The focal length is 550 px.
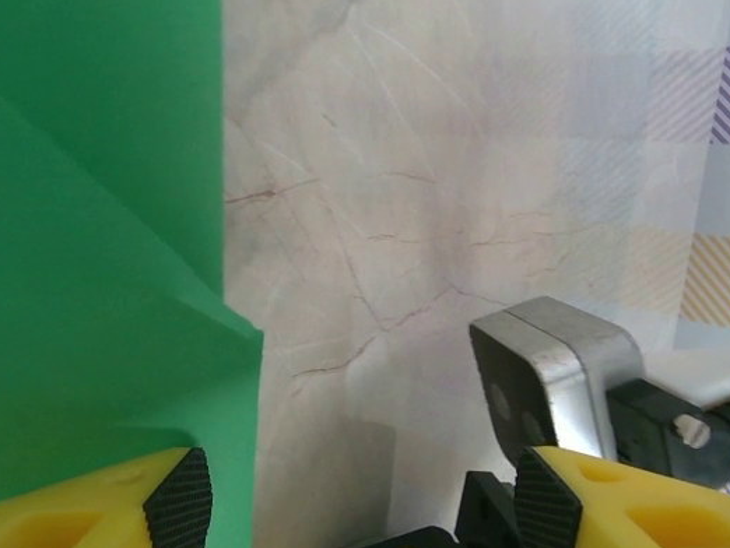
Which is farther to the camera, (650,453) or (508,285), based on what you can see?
(508,285)

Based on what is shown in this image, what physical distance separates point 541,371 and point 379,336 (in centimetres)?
5.1

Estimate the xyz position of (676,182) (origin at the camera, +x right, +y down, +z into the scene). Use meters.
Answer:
(0.225, -0.066, 0.397)

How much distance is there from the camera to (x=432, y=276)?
170 mm

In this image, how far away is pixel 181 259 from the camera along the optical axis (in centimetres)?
10.0

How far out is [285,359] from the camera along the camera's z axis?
12.8cm

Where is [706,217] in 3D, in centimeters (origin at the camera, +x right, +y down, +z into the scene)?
(33.0, -5.5, 52.9)

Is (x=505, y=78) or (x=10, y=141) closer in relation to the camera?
(x=10, y=141)

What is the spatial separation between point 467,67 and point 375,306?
0.08 metres

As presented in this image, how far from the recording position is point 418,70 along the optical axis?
0.14 m

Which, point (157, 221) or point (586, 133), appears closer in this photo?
point (157, 221)

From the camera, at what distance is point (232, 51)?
0.10 metres

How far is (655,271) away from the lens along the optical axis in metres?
0.40

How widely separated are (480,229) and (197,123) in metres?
0.11

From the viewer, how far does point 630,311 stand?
1.197ft

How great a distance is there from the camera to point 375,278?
0.487ft

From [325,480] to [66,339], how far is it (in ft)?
0.28

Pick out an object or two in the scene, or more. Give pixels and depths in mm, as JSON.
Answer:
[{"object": "paper", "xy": [58, 281], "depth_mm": 83}]
